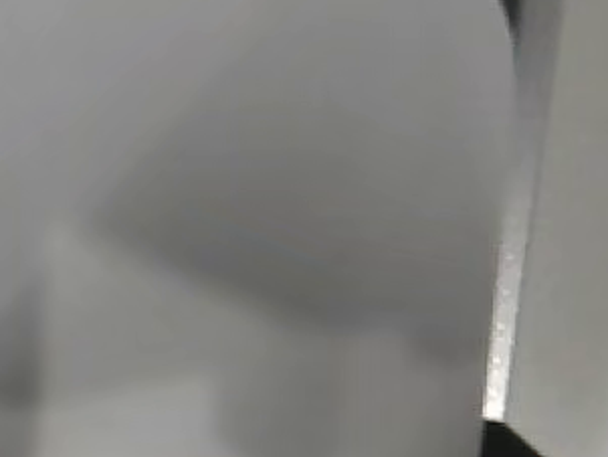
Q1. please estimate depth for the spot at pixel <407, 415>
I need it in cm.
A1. 10.3 centimeters

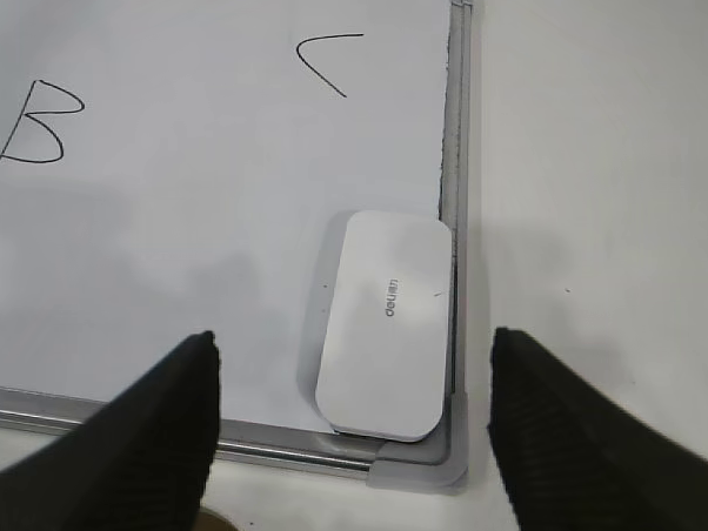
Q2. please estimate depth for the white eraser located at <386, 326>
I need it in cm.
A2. 29.8 centimeters

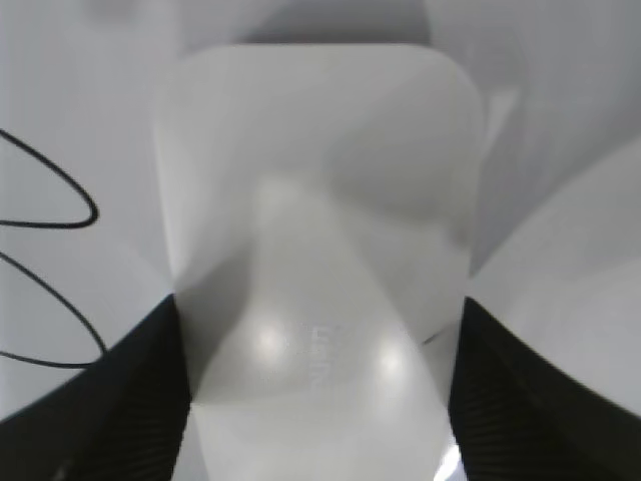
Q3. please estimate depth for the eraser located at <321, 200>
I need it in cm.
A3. 9.5 centimeters

